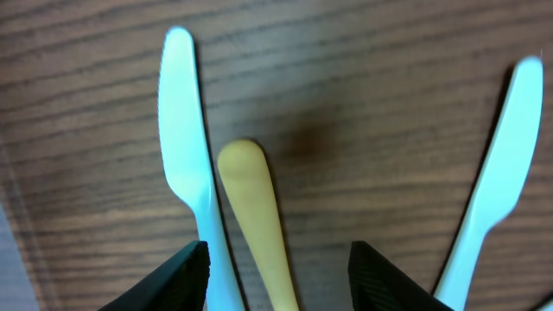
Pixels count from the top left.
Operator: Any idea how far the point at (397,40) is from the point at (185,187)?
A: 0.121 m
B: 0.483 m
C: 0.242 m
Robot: A
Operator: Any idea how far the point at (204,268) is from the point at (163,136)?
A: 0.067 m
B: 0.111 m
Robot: A
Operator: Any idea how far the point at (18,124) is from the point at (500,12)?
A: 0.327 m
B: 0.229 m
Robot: B
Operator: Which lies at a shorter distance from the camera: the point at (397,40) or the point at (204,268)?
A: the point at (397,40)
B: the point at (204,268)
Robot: B
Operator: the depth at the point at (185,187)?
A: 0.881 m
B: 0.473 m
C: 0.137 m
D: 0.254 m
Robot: C
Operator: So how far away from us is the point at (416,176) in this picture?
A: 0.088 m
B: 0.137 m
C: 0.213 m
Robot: B
